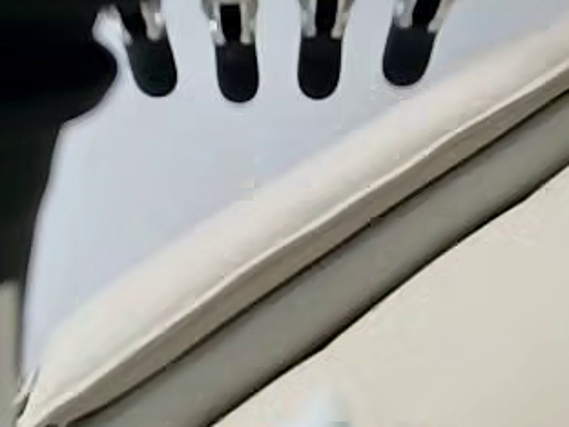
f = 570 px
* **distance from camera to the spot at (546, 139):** 64.4 cm
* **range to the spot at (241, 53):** 17.3 cm
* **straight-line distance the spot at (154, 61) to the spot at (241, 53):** 2.7 cm
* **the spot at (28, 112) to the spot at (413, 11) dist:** 12.5 cm
